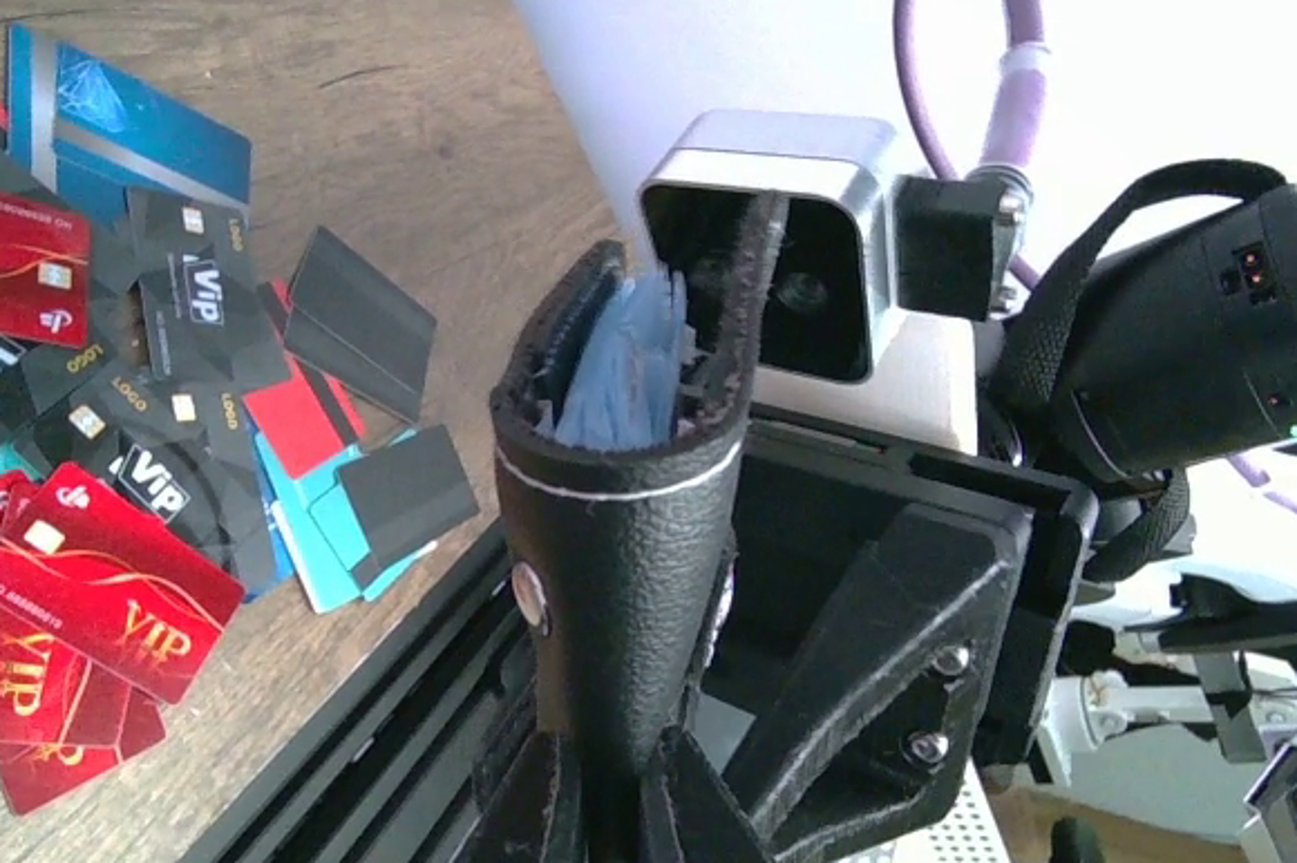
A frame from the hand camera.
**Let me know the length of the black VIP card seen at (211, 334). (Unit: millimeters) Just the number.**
85

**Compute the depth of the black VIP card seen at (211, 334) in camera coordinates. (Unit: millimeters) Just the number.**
379

